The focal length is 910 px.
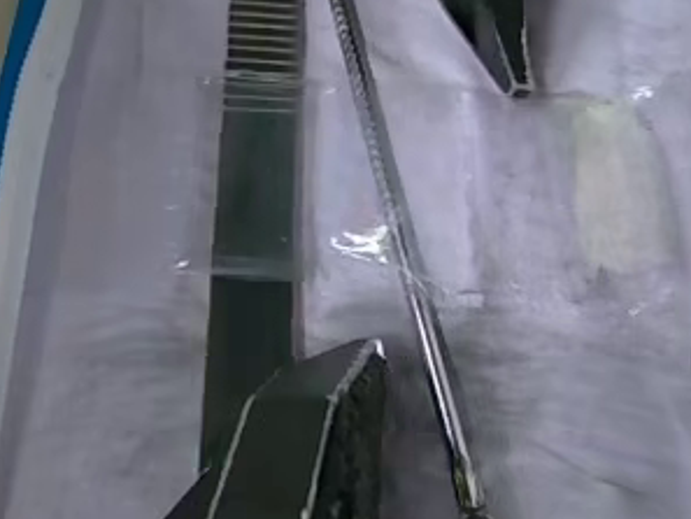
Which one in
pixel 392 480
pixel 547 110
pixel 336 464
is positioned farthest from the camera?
pixel 547 110

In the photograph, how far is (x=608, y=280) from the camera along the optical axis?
108mm

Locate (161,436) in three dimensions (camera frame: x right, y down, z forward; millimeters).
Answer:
(-19, 19, 98)

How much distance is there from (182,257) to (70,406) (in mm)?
21

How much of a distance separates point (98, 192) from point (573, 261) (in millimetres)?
57

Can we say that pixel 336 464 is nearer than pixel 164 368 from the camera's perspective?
Yes

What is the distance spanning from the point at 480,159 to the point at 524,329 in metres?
0.024

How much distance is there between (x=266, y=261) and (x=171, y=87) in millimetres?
28

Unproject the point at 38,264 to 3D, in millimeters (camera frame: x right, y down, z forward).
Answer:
(-34, 1, 108)

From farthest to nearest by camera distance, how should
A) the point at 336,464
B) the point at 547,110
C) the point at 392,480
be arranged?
the point at 547,110 > the point at 392,480 > the point at 336,464

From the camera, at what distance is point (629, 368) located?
10.2cm

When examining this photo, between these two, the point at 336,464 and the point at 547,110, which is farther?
the point at 547,110

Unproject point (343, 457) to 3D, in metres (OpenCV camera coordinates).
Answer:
(0.000, 0.017, 0.079)

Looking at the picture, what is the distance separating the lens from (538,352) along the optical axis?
103mm

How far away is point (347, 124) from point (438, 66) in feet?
0.051

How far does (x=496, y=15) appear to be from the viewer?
4.72 inches

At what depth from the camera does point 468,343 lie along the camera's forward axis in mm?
104

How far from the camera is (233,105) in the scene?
120 millimetres

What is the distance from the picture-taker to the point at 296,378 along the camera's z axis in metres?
0.089

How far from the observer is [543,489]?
0.096 metres

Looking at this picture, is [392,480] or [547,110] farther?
[547,110]

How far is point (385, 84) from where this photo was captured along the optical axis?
0.122 metres

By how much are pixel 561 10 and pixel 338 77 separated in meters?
0.034
